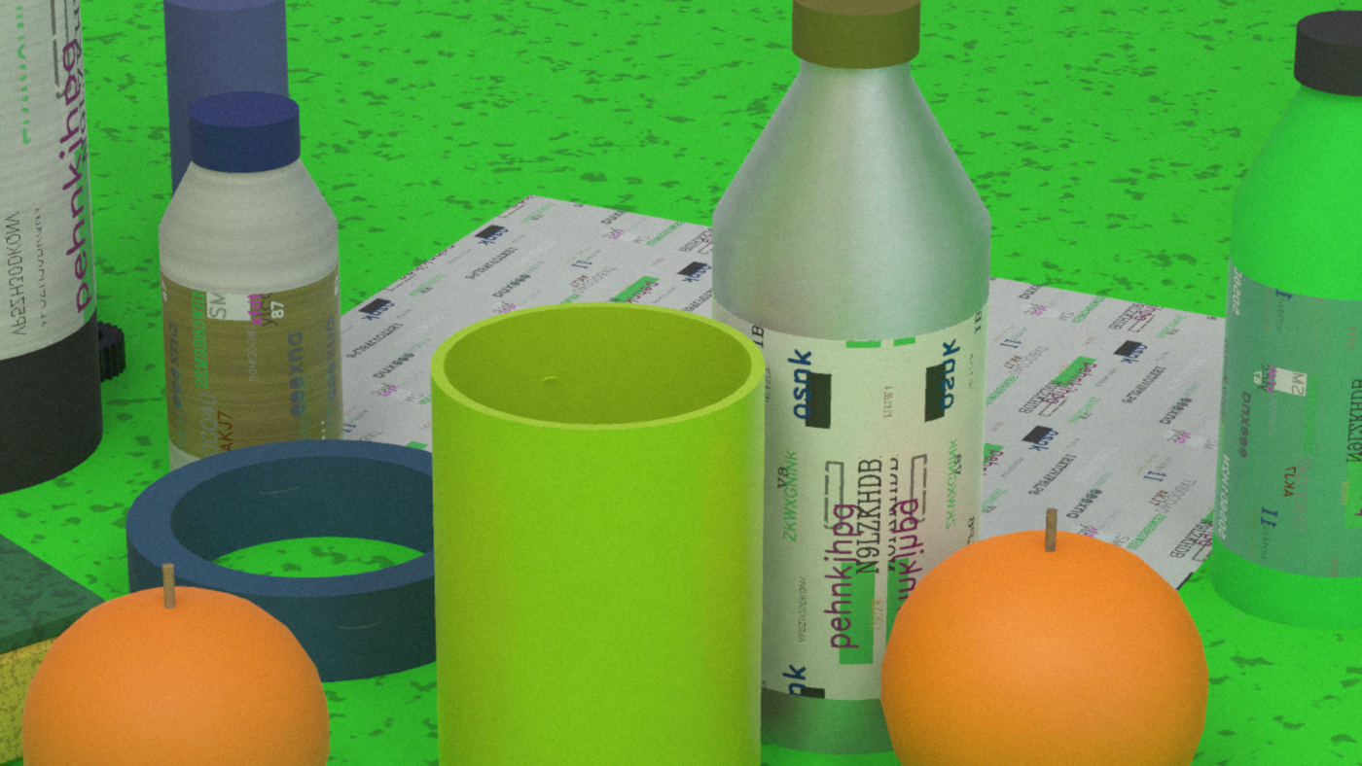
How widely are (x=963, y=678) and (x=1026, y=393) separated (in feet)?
0.959

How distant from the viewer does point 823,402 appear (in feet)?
3.118

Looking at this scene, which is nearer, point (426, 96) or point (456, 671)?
point (456, 671)

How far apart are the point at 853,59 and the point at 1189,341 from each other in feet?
1.061

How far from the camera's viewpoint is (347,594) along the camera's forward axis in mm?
1012

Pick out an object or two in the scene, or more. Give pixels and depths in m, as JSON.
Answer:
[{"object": "mug", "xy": [598, 539], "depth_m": 0.903}, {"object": "bottle", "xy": [855, 361], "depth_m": 0.945}]

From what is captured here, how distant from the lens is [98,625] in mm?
910

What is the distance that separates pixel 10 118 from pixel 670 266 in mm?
269

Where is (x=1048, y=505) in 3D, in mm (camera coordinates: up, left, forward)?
(-34, -101, 1120)

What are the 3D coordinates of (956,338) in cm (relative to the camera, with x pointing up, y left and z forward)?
(1.0, -6.5, 95.4)

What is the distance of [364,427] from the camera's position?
1.169 meters

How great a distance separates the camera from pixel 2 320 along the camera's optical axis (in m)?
1.107

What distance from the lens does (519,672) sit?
920 mm

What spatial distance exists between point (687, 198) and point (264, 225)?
28.6 cm

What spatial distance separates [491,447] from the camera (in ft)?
2.962

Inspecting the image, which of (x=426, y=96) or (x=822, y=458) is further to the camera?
(x=426, y=96)

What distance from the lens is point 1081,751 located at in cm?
90.7

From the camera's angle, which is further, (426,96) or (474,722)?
(426,96)
